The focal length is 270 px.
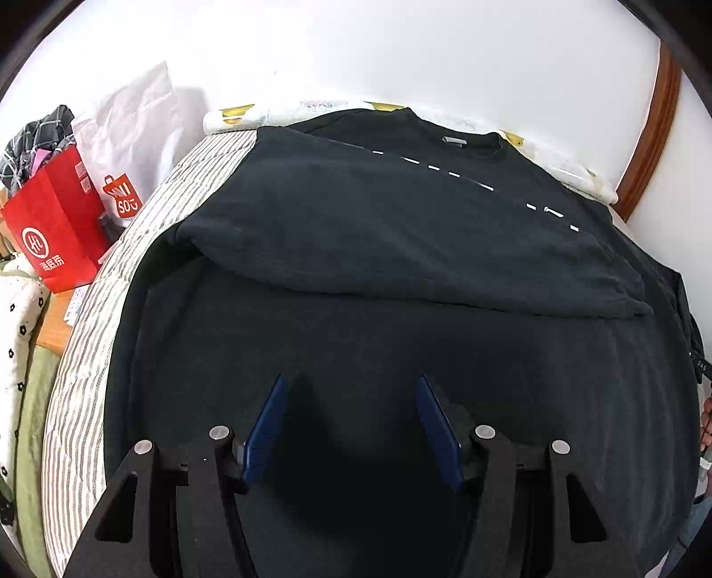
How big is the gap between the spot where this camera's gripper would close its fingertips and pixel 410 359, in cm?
3.9

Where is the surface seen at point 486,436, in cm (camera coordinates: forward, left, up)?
(7.1, -4.2, -3.9)

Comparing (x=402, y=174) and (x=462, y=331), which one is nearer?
(x=462, y=331)

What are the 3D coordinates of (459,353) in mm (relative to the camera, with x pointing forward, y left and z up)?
(153, -64, -26)

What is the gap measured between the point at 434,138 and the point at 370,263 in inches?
11.02

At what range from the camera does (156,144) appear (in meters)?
0.301

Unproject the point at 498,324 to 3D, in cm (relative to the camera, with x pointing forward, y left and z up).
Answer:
(16.8, -10.0, -1.0)

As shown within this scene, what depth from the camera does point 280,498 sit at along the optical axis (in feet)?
0.331

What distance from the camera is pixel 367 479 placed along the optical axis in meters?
0.110

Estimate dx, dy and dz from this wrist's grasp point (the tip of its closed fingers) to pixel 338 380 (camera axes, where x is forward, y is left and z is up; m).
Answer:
(0.009, 0.007, -0.002)

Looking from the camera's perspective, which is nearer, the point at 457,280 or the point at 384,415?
the point at 384,415

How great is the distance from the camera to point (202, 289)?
0.161 meters

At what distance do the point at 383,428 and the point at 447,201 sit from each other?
0.194 metres

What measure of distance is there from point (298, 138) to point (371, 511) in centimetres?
34.5

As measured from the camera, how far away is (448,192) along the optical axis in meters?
0.228

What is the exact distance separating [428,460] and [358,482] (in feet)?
0.119

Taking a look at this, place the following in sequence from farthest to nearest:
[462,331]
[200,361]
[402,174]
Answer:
[402,174], [462,331], [200,361]

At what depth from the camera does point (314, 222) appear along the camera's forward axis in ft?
0.607

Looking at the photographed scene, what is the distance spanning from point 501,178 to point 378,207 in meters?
0.238

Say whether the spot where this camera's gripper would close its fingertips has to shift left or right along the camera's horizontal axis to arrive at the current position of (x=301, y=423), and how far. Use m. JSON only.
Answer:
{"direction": "left", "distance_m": 0.025}

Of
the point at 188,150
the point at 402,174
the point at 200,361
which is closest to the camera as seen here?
the point at 200,361

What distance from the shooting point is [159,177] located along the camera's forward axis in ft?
1.115

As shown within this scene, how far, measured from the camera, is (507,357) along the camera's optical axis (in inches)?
6.07

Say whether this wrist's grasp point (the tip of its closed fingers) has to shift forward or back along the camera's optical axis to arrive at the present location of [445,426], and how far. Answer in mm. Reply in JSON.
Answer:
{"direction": "back", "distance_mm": 50}

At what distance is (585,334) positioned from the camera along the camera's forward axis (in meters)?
0.170

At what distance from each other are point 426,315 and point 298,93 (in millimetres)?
433

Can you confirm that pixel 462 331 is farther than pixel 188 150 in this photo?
No
